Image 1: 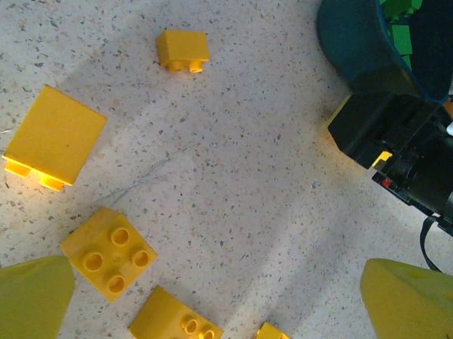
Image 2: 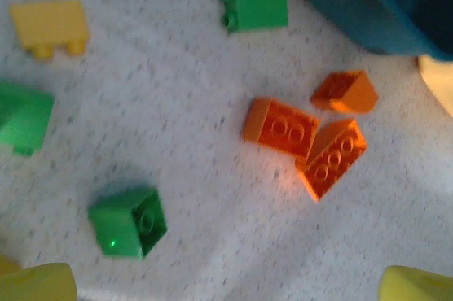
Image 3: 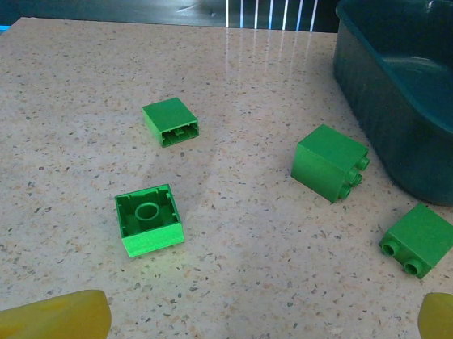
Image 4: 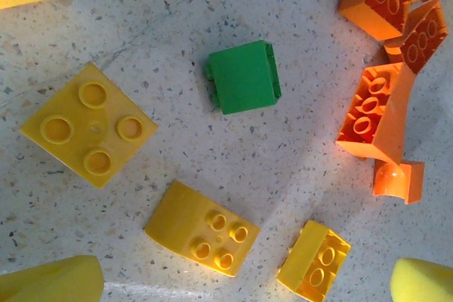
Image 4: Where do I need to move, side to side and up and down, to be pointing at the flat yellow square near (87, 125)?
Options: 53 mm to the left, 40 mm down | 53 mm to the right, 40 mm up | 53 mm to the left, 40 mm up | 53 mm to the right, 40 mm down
53 mm to the left, 40 mm up
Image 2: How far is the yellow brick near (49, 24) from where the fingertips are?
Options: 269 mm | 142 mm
142 mm
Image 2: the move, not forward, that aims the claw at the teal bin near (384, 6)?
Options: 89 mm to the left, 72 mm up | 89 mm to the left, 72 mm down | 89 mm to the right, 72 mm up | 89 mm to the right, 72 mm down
89 mm to the right, 72 mm up
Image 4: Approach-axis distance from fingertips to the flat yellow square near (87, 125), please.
25 mm
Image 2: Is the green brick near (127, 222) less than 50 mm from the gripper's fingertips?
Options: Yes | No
No
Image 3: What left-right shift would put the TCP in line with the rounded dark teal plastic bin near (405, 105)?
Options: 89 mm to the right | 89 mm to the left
89 mm to the right
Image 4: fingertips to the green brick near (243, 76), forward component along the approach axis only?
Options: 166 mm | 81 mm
81 mm
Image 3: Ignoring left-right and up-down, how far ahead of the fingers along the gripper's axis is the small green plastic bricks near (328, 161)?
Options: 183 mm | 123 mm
123 mm
